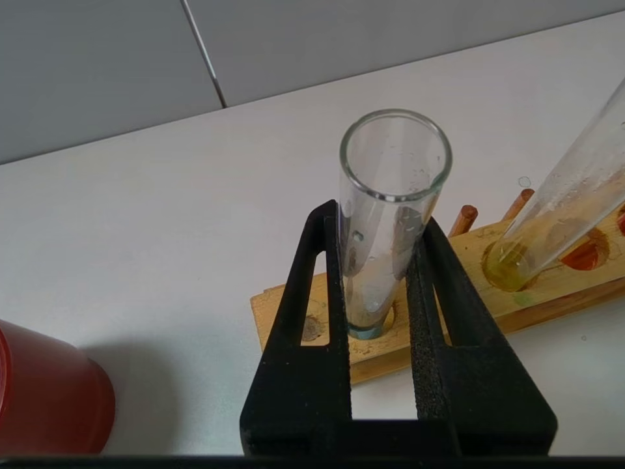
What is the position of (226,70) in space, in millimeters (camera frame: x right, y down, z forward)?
(-60, -115, 296)

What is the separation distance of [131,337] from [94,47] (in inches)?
6.92

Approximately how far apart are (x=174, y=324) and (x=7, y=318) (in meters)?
0.11

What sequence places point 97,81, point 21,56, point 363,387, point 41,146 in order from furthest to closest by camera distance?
point 41,146 → point 97,81 → point 21,56 → point 363,387

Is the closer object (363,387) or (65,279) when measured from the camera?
(363,387)

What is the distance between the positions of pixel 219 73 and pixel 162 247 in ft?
0.42

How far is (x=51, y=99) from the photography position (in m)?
0.28

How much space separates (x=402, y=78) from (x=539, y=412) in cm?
30.4

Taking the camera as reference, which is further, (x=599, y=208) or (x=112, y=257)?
(x=112, y=257)

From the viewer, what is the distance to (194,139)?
0.32 meters

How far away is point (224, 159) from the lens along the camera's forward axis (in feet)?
1.01

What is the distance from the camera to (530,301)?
158 mm

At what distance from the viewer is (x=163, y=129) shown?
0.33 m

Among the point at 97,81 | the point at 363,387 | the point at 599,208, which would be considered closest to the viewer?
the point at 599,208

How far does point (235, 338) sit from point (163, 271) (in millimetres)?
66

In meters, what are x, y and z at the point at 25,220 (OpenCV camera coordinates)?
(-0.200, -0.010, 0.300)

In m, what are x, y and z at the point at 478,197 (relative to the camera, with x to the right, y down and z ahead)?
(0.112, -0.025, 0.276)

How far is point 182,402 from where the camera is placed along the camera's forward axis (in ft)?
0.78

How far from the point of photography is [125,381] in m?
0.24

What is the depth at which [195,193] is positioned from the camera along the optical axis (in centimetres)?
29.7

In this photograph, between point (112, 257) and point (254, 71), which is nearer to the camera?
point (112, 257)

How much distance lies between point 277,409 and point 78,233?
0.27 meters

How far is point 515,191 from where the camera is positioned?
0.28 meters
